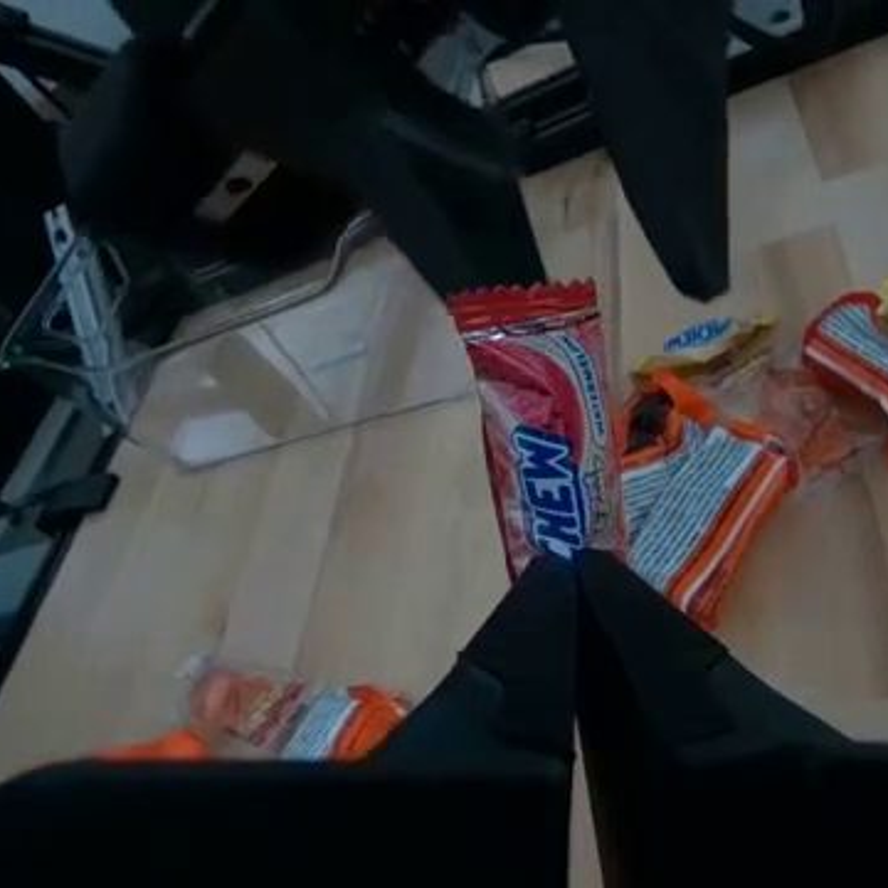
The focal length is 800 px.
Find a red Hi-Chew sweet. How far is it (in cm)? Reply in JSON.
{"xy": [529, 329], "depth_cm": 11.0}
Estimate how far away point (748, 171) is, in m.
0.379
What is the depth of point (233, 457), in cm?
43.8
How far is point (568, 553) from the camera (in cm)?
10.8
